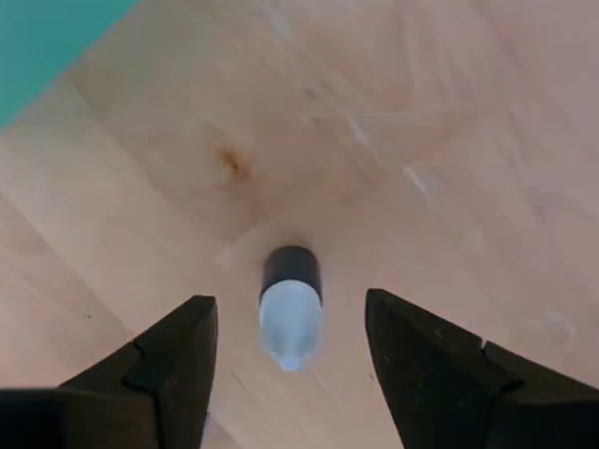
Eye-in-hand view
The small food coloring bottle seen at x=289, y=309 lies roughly 6 millimeters from the fingertips.
